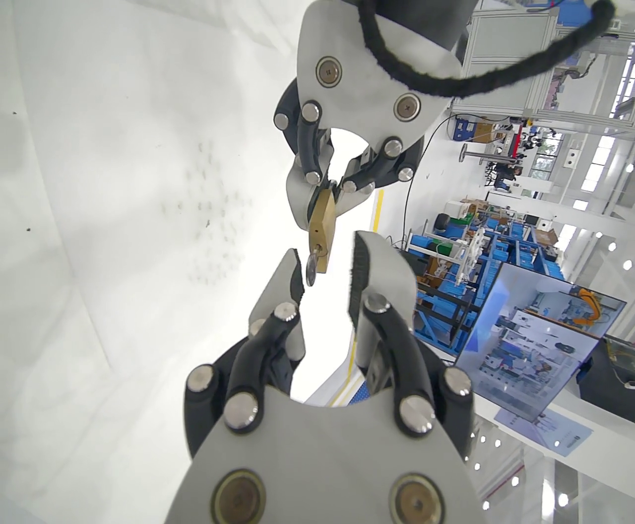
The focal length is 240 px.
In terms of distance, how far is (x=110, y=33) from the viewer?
13.4 cm

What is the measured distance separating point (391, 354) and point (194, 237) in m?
0.220

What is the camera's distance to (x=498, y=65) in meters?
2.285

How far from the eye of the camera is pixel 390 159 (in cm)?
12.2

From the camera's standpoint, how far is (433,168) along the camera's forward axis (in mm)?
3108

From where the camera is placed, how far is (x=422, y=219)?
11.484ft

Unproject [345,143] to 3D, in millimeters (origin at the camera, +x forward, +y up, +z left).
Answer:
(362, 164, -37)

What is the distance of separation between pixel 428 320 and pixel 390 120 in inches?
125.79

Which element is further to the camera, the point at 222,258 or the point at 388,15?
the point at 222,258

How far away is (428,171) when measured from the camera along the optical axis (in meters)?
2.995

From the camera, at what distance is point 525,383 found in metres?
1.867

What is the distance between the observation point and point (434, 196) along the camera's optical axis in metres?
3.585

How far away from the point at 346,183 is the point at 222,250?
0.177 metres

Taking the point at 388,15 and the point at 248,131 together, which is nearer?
the point at 388,15

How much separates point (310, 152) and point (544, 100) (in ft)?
10.729

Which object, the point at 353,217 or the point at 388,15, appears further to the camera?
the point at 353,217

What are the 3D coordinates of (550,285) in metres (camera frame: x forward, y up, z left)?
(1.606, -0.254, -1.620)
